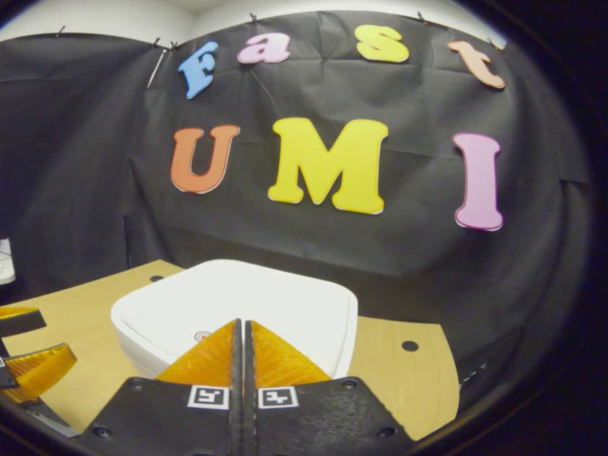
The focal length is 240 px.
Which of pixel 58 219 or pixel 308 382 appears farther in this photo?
pixel 58 219

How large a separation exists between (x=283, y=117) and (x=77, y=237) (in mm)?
1032

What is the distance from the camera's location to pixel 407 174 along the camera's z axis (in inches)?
22.07

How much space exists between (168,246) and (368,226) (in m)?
0.794

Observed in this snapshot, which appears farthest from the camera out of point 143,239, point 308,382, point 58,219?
point 143,239

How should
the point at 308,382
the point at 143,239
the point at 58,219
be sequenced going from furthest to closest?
the point at 143,239, the point at 58,219, the point at 308,382

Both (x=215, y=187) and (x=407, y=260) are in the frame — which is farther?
(x=215, y=187)

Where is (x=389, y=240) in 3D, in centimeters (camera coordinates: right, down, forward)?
(23.6, 3.8, 59.6)

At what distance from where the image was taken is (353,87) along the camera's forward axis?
1.902 feet

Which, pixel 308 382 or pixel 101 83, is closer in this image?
pixel 308 382

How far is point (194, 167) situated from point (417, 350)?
1.019 metres

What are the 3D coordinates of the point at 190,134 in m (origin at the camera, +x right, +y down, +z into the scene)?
(-0.433, -0.432, 0.763)

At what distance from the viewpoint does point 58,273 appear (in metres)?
0.542

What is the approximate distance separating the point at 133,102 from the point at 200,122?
1.581 ft

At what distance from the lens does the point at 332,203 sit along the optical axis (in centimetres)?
64.2

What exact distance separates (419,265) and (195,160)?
86.3 cm

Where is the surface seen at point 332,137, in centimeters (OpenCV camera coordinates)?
(9.5, -29.3, 62.0)

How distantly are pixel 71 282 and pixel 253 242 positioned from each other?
88.3 cm

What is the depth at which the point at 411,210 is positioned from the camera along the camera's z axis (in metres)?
0.566

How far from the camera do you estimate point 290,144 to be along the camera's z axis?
0.659 meters

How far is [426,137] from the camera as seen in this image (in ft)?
1.747

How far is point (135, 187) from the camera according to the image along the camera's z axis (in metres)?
0.867

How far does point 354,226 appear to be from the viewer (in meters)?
0.625
